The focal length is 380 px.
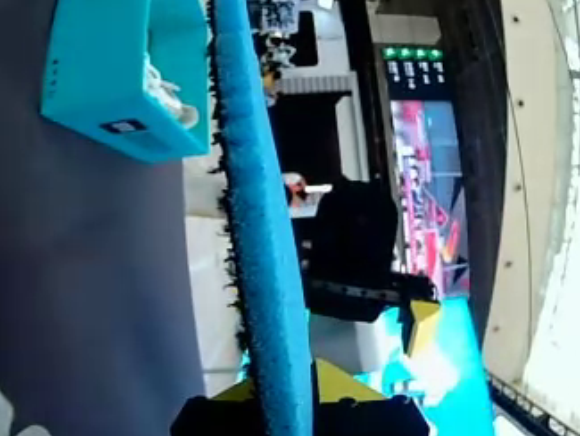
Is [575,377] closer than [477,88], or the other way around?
[575,377]

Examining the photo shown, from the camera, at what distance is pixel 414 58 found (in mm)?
6939

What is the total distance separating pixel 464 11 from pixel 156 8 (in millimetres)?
6857

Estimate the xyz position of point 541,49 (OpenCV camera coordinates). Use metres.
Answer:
(3.839, -2.607, 4.438)

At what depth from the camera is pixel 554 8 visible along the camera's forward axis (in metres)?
4.15

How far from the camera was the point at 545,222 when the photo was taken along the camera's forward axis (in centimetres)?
480.8

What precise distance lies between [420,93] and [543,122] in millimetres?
2802

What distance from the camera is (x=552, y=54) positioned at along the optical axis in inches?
173.57

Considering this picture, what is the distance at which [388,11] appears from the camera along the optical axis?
7.15 metres

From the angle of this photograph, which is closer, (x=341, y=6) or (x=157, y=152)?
(x=157, y=152)

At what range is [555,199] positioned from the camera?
4755 mm

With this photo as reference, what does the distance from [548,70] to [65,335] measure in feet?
20.82

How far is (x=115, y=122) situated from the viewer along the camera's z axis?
438 mm

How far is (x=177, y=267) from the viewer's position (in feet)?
2.98

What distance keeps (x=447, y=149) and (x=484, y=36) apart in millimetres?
2341

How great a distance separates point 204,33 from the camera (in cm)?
71.9

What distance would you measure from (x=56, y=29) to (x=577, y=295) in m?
5.77

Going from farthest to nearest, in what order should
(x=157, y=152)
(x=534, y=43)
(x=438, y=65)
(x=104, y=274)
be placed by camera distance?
1. (x=438, y=65)
2. (x=534, y=43)
3. (x=157, y=152)
4. (x=104, y=274)

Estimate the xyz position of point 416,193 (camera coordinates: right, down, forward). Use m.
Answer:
(2.402, -0.457, 6.895)

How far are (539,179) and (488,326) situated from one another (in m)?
2.54

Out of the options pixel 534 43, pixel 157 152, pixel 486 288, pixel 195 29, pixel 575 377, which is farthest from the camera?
pixel 486 288

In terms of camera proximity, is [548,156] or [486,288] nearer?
[548,156]

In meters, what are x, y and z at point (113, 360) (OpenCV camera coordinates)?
(-0.269, 0.214, 0.500)
